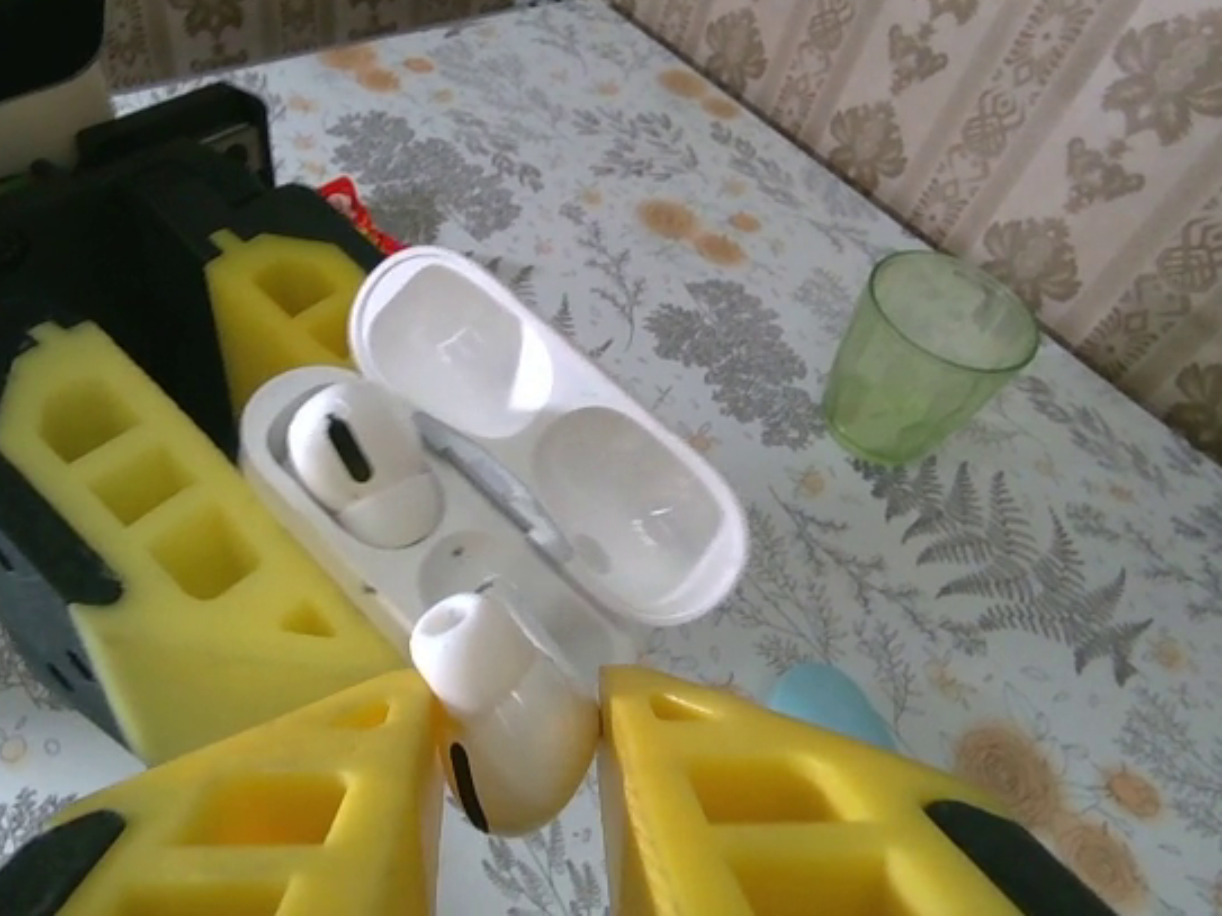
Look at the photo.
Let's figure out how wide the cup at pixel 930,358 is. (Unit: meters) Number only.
0.077

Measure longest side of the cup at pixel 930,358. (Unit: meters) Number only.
0.110

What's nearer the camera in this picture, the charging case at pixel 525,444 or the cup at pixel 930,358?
charging case

